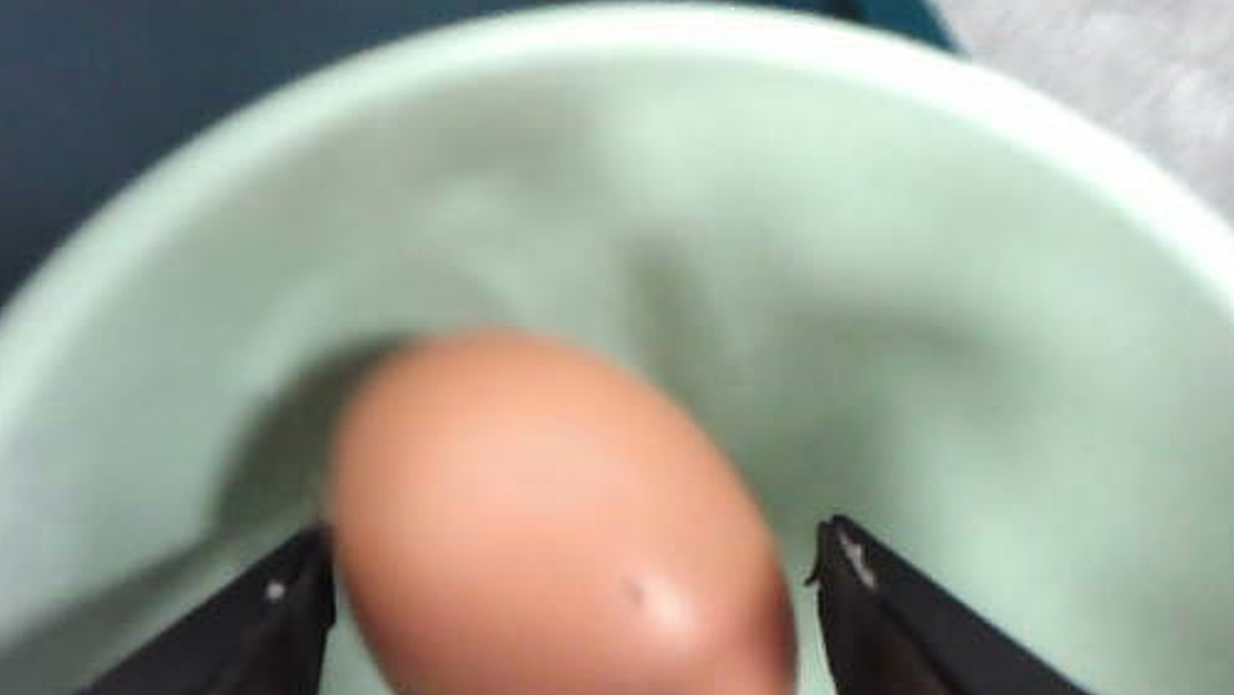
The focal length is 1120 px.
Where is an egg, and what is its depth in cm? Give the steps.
Pixel: (560, 565)
Edges: (394, 688), (738, 477)
Size in pixels = √((738 - 394)² + (688 - 477)²) = 404 px
Physical size ≈ 3.9 cm
Depth = focal length · physical size / size in pixels = 1120 · 3.9 / 404 = 10.8 cm
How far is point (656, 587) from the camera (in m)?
0.099
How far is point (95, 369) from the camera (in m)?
0.097
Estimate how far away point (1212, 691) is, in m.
0.112
